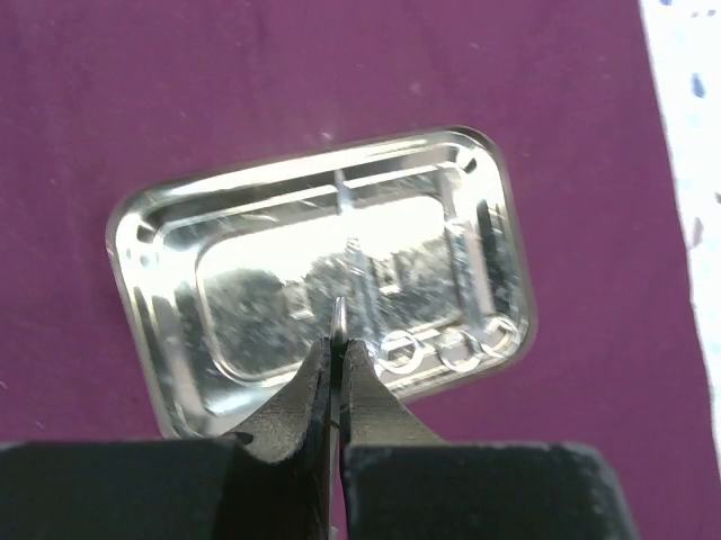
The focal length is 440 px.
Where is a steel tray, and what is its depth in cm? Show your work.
Location: (233, 261)
Endpoints: (129, 321), (518, 244)
Size in the image = sqrt((518 - 129)^2 + (321 - 244)^2) = 397 px
Real size: about 25.3 cm
Distance = focal length * real size / size in the image = 440 * 25.3 / 397 = 28.0 cm
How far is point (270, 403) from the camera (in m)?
0.09
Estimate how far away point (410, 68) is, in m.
0.29
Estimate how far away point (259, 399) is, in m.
0.27
